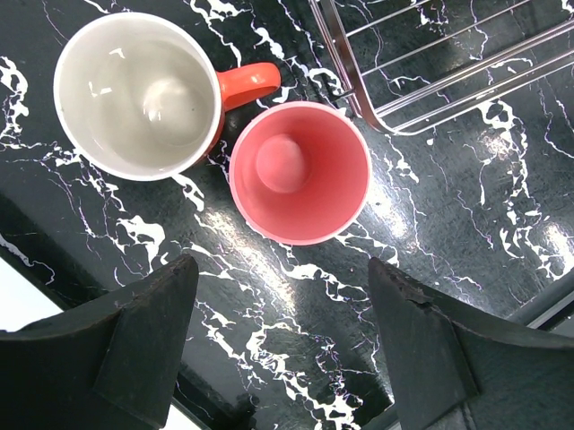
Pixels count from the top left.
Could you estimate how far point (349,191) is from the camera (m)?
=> 0.213 meters
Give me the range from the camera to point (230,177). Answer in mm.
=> 186 millimeters
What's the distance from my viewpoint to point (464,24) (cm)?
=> 28.4 centimeters
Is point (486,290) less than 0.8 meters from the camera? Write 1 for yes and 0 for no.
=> 1
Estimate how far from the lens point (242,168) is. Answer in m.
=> 0.227 meters
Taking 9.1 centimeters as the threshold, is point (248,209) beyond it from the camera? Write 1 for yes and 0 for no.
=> 1
